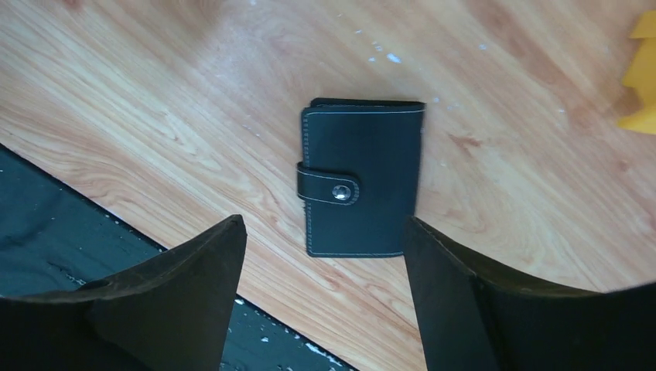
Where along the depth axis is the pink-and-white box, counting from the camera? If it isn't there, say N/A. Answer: N/A
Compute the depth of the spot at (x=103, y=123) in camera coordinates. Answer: 221 mm
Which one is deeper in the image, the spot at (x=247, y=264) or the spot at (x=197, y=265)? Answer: the spot at (x=247, y=264)
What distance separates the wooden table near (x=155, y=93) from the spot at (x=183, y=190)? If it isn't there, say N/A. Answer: 68 mm
